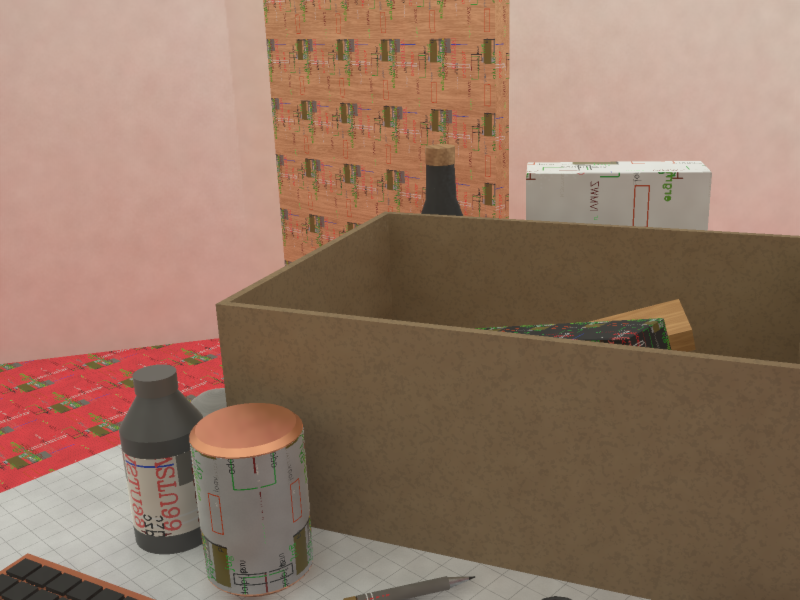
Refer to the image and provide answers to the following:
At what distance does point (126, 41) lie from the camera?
2889 millimetres

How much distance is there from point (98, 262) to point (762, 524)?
287.4 centimetres

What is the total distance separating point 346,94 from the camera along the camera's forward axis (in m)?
2.464

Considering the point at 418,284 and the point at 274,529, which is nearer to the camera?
the point at 274,529

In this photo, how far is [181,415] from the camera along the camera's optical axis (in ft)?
2.016

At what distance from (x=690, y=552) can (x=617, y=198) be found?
1.293 feet

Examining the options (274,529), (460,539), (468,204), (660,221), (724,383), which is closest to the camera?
(724,383)

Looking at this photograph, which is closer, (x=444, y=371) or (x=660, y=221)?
(x=444, y=371)

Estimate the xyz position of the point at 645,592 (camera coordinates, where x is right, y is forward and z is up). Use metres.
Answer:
(0.158, 0.563, -0.188)

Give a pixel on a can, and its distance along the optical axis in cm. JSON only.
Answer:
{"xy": [252, 498], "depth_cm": 55.3}

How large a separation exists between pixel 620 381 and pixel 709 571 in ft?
0.438

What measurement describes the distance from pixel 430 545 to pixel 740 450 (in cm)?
22.4

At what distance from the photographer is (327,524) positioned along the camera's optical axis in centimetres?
65.0

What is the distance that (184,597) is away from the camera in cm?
58.3

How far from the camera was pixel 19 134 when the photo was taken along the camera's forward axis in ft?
9.501

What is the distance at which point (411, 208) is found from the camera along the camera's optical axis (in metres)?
2.403

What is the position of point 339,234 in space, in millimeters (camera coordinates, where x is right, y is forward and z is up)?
(-182, 2640, 197)

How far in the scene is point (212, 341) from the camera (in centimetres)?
324.2
